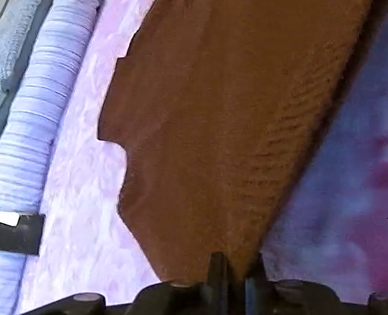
The estimated depth of the lilac ribbed duvet at (49,111) from the camera is eighty-seven centimetres.
The camera's distance to pixel (332,199) comes out to nineteen centimetres.
The camera sees the grey pillow at (7,69) at a depth of eighty-seven centimetres.
The range from the camera to pixel (45,192) is eighty-three centimetres.
